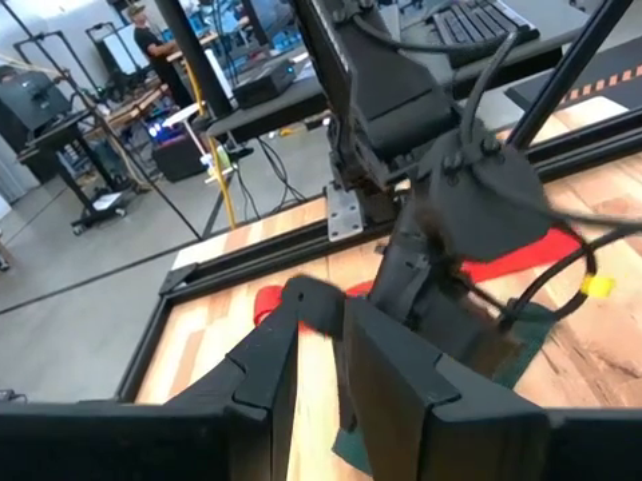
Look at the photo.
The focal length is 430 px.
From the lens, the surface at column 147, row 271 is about 2981 millimetres away.
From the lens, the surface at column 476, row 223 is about 244 millimetres away.
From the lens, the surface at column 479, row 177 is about 245 millimetres away.
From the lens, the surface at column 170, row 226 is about 3522 millimetres away.
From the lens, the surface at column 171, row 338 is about 621 millimetres away.
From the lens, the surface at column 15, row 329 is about 3062 millimetres away.
